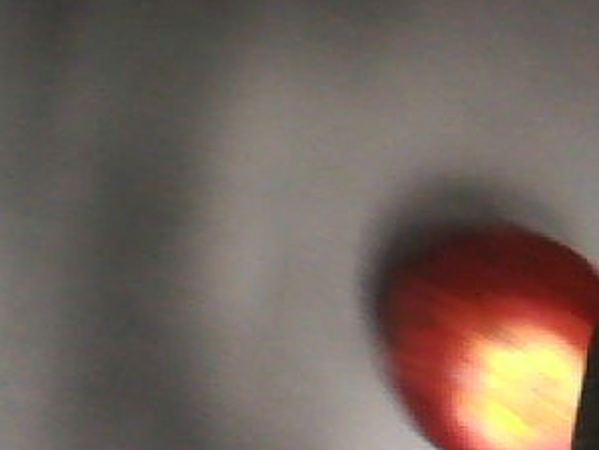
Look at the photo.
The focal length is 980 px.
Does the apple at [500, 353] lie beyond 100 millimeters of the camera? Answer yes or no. Yes.
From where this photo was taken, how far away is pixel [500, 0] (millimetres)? 344 millimeters.
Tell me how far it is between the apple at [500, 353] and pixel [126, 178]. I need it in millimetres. 140 millimeters.
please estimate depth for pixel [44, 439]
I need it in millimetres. 353 millimeters.
